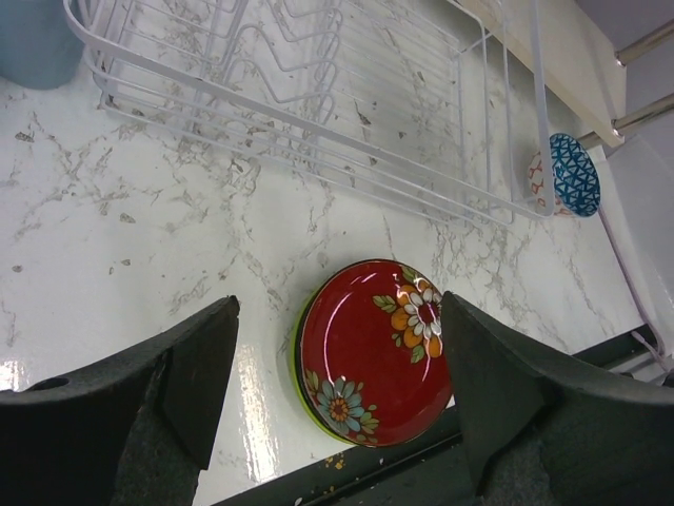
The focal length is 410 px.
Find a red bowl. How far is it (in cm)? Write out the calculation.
Location: (374, 353)
Edges: (361, 261), (380, 446)
Size in the image = sqrt((380 - 361)**2 + (446 - 261)**2) = 186 px
True size ~ 15.4 cm
Distance = focal length * true size / size in the image = 410 * 15.4 / 186 = 33.9 cm
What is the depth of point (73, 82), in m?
0.31
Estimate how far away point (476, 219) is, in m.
0.51
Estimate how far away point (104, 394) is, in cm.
6.8
